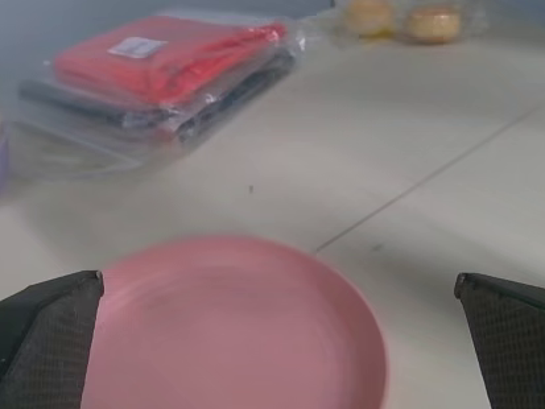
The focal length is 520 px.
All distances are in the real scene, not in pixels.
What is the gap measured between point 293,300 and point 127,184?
0.685 feet

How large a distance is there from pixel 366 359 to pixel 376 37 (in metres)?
0.539

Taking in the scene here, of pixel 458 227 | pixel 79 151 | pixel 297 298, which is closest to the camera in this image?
pixel 297 298

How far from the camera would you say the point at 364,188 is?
1.459ft

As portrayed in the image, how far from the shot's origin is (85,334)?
0.291ft

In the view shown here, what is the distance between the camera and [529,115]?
541mm

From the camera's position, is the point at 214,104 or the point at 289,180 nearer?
the point at 289,180

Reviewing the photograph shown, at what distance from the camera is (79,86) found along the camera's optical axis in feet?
1.755

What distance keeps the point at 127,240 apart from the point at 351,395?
8.29 inches

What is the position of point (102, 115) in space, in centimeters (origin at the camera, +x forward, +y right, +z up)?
(50.3, -16.4, 8.6)

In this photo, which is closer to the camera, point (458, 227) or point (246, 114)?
point (458, 227)

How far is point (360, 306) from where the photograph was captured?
305 mm

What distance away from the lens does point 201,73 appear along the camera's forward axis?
0.521 meters

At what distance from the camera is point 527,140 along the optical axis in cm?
49.9

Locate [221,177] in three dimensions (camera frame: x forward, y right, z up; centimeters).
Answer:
(46.2, -4.6, 2.3)

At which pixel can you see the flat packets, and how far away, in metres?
(160, 63), 0.521 metres

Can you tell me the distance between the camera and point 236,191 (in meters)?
0.444

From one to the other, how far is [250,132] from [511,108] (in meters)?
0.264
